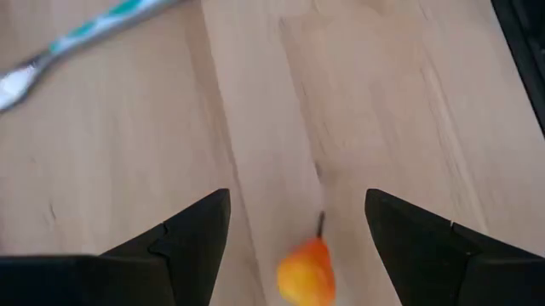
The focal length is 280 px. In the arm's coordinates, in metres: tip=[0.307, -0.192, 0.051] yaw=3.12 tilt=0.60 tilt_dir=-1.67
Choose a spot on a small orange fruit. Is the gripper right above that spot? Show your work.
Small orange fruit: at (307, 271)
Going straight down, the gripper lands at: (287, 211)
Error right in the image ≈ 0.008 m
Error up in the image ≈ -0.030 m
Image right, in the arm's axes = (cos(yaw), sin(yaw)) = (cos(3.12), sin(3.12)) = (-1.000, 0.022)
Image up, in the arm's axes = (-sin(yaw), cos(yaw)) = (-0.022, -1.000)
Move = error right × image right + error up × image up = 0.008 × (-1.000, 0.022) + (-0.030) × (-0.022, -1.000) = (-0.007, 0.030) m
Target = tip + move = (0.307, -0.192) + (-0.007, 0.030) = (0.300, -0.162) m
Length of the move = √((-0.007)² + 0.030²) = 0.031 m
Lined up (within 0.02 m)? 0.031 ≥ 0.02, so no
